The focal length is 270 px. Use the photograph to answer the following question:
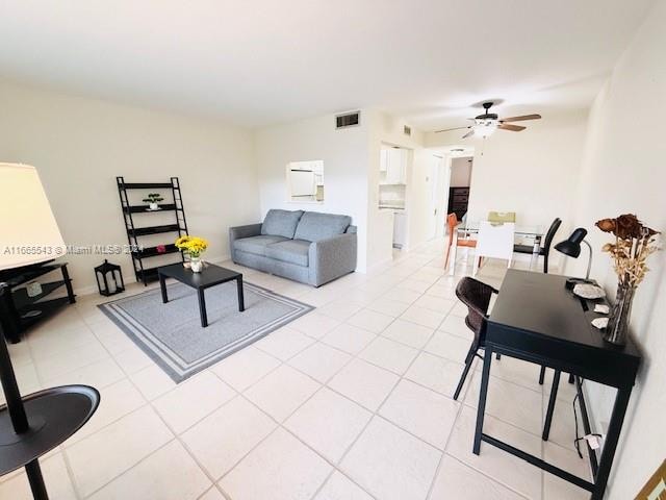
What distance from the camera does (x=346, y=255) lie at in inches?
160

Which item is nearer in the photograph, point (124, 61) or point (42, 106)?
point (124, 61)

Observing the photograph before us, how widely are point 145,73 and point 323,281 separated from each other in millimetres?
2919

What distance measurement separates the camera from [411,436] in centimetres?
153

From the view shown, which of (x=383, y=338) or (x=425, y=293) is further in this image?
(x=425, y=293)

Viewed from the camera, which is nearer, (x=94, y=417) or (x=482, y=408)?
(x=482, y=408)

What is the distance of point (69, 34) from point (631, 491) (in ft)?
12.7

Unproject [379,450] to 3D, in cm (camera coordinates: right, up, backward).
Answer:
(25, -106, -145)

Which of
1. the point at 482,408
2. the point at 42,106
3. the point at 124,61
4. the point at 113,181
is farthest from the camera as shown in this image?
the point at 113,181

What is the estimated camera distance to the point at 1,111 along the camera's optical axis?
279 cm

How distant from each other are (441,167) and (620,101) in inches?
182

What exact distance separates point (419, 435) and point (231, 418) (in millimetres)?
1106

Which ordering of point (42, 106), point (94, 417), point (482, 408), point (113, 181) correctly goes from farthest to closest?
point (113, 181)
point (42, 106)
point (94, 417)
point (482, 408)

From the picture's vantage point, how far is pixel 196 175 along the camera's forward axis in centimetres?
448

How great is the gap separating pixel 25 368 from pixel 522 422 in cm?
352

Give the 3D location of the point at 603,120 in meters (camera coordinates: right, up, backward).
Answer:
(2.66, 1.28, -2.70)

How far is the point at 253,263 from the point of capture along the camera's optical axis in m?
4.43

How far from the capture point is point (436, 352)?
89.8 inches

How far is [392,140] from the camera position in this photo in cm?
434

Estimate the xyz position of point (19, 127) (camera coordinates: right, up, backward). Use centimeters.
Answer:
(-332, 129, -290)

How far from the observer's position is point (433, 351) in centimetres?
229

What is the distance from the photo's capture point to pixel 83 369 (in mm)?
2094

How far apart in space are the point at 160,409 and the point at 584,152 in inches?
219
